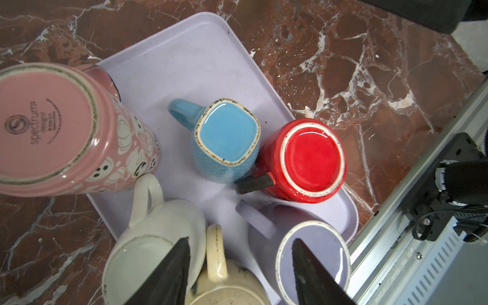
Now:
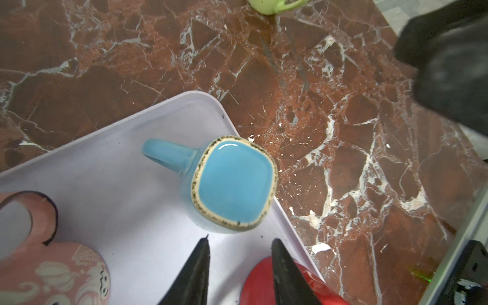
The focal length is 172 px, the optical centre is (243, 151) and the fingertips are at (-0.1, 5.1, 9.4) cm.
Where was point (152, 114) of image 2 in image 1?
[174, 32]
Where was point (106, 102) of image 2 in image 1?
[139, 27]
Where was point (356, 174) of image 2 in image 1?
[346, 79]
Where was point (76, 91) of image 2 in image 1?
[118, 20]
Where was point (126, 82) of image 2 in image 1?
[152, 12]
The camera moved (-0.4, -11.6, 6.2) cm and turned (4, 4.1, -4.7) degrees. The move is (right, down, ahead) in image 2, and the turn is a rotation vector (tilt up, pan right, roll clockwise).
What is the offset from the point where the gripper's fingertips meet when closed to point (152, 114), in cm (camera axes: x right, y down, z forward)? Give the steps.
Same point in image 1: (174, 32)
Lens distortion: small, but non-square pixels can throw off triangulation
Depth: about 19.4 cm
Right of the camera: about -10.2 cm
Down from the camera: about -4.0 cm
From the fingertips = (right, down, depth) - fingertips = (-10.2, -4.0, 19.4) - (-0.1, 5.1, 9.4) = (-10.1, -9.1, 10.0) cm
Would the fingertips close on that exact spot? no
